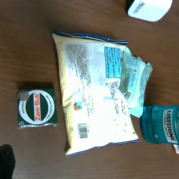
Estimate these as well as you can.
Tell which is farther away: the spot at pixel 144,127 or the green Zam-Buk box near 36,107.
Answer: spot at pixel 144,127
Tell which is farther away: the teal wipes pack near 136,80 or the pale snack bag near 91,97.
Answer: teal wipes pack
Tell which is farther away: the spot at pixel 151,64 or the bottle near 177,124.
Answer: spot at pixel 151,64
